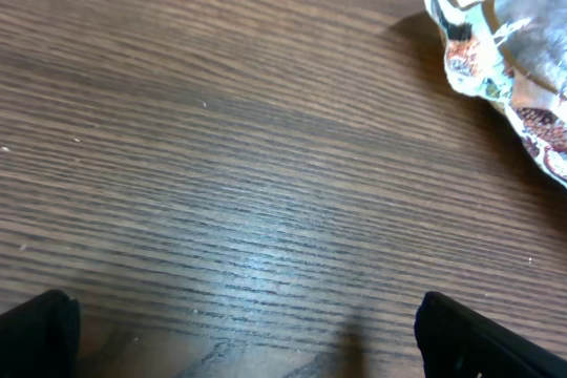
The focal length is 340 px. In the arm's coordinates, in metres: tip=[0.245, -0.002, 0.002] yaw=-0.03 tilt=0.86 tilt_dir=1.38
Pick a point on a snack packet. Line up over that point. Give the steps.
Snack packet: at (515, 72)
Where the gripper would land: (223, 313)
Error right in the image ≈ 0.128 m
Error up in the image ≈ 0.105 m
Image right, in the arm's axes = (cos(yaw), sin(yaw)) = (cos(-0.03), sin(-0.03)) = (1.000, -0.030)
Image up, in the arm's axes = (-sin(yaw), cos(yaw)) = (0.030, 1.000)
Move = error right × image right + error up × image up = 0.128 × (1.000, -0.030) + 0.105 × (0.030, 1.000) = (0.131, 0.101) m
New position = tip + move = (0.245, -0.002) + (0.131, 0.101) = (0.376, 0.099) m
Length of the move = √(0.131² + 0.101²) = 0.165 m
Already lined up (within 0.02 m)? 0.165 ≥ 0.02, so no
